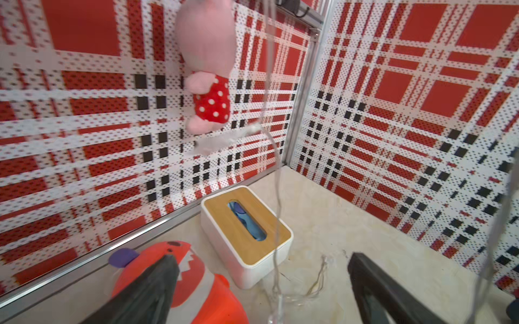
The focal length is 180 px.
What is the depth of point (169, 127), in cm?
37.1
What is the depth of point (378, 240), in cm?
47.6
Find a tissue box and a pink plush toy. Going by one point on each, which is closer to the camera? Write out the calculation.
Tissue box: at (224, 213), depth ≈ 37.8 cm
Pink plush toy: at (207, 56), depth ≈ 25.2 cm
Depths: 25.2 < 37.8
Closer: pink plush toy
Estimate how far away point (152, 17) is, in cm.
27.0
